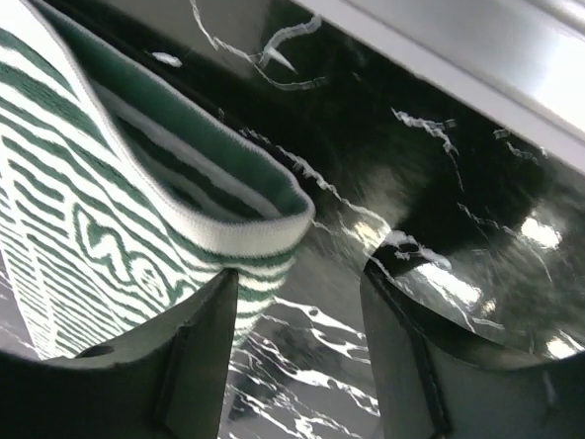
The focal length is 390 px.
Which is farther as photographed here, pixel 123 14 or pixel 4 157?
pixel 4 157

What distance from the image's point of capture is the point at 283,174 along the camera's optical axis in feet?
0.432

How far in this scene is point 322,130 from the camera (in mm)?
118

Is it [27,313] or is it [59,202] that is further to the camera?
[27,313]

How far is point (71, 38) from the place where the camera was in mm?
136

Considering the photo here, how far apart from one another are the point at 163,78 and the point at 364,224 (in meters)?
0.086

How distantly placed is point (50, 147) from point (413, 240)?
0.172m

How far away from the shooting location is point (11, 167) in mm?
220

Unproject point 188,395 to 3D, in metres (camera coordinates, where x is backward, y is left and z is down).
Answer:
(-0.083, 0.022, 0.038)

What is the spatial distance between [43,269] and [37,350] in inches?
12.43

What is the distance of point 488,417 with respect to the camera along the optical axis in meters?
0.053

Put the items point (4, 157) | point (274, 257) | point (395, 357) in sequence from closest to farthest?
1. point (395, 357)
2. point (274, 257)
3. point (4, 157)

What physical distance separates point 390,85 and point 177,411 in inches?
3.59

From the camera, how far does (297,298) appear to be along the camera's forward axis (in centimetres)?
18.0

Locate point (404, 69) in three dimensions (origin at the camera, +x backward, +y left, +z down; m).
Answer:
(-0.097, -0.028, -0.038)

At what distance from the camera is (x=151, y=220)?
0.586ft

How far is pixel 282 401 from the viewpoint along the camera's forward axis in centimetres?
26.6

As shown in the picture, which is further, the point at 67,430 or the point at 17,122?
the point at 17,122

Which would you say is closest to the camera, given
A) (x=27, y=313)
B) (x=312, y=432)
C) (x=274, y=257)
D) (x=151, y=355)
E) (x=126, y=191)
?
(x=151, y=355)

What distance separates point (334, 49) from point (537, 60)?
48mm

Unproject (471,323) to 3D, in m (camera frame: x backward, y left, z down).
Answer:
(-0.141, -0.067, 0.039)

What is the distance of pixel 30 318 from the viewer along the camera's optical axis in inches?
16.40

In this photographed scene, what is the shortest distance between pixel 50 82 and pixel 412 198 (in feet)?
0.478
